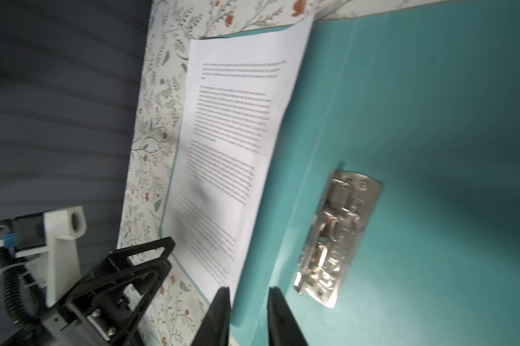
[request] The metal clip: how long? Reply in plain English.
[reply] I'd guess 4.0 inches.
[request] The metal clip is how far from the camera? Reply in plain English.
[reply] I'd say 6.0 inches.
